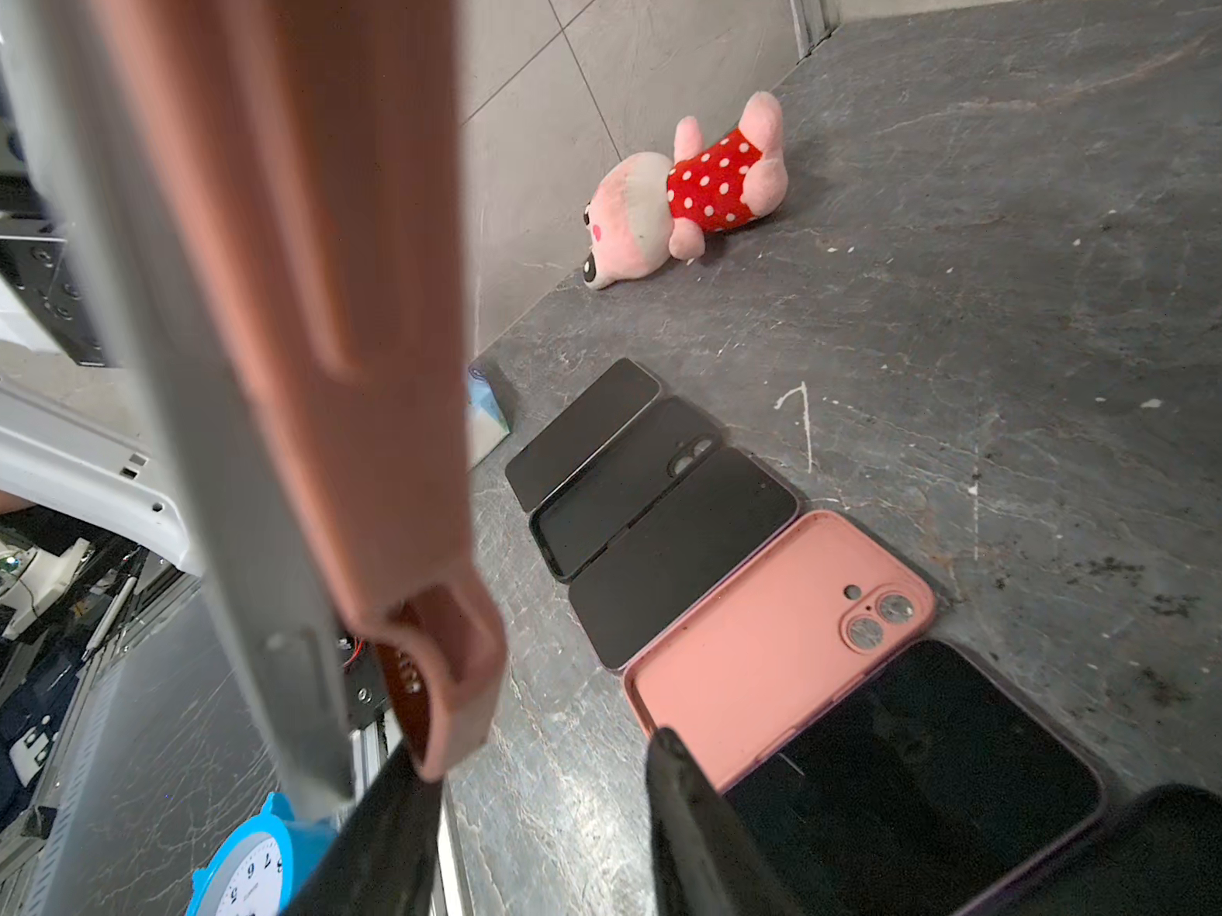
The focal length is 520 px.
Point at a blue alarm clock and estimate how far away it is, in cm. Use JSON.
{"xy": [271, 852], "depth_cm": 33.1}
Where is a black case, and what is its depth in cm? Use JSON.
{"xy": [669, 439], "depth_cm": 38.6}
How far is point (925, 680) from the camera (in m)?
0.226
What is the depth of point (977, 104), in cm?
40.2
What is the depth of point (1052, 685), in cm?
20.5
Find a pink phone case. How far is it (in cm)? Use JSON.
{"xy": [736, 678], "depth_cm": 27.1}
